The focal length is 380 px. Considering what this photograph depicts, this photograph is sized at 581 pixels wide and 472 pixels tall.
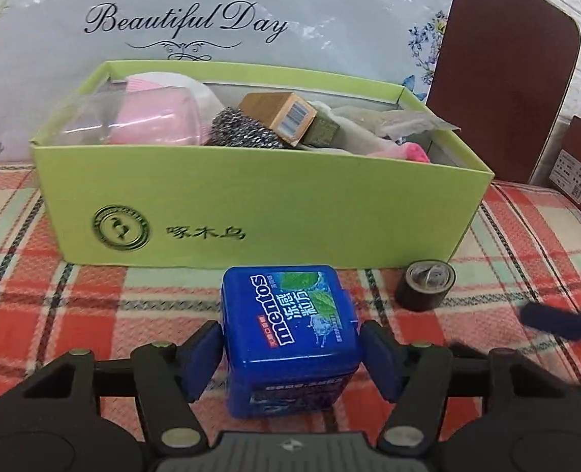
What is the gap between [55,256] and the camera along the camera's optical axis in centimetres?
21.8

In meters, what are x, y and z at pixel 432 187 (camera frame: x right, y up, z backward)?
(0.086, 0.029, -0.216)

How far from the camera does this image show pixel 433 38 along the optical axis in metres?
0.31

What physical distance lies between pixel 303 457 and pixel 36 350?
18.3 cm

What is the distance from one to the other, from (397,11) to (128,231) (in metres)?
0.29

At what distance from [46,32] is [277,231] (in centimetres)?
26.5

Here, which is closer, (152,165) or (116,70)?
(152,165)

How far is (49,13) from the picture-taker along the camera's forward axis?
229mm

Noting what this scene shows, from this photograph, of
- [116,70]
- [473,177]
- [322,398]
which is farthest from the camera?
[116,70]

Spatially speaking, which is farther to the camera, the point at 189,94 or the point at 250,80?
the point at 250,80

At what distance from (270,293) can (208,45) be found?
23.9 cm

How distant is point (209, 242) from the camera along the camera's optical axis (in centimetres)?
22.1

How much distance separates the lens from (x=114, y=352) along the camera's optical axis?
0.592 ft

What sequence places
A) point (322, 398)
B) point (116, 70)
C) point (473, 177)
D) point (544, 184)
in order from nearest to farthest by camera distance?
point (322, 398), point (473, 177), point (116, 70), point (544, 184)

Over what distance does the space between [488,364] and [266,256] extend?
0.17m

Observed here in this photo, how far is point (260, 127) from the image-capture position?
22.5 cm

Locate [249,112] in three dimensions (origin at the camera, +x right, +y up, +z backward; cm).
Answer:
(-3.0, 9.2, -27.2)

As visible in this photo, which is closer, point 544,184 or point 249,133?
point 249,133

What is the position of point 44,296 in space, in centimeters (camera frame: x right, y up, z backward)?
(-15.1, -3.7, -19.4)

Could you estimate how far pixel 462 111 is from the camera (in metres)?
0.37

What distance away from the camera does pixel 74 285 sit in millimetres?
205

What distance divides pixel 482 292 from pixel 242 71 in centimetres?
26.8

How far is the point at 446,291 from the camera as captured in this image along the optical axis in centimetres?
23.5
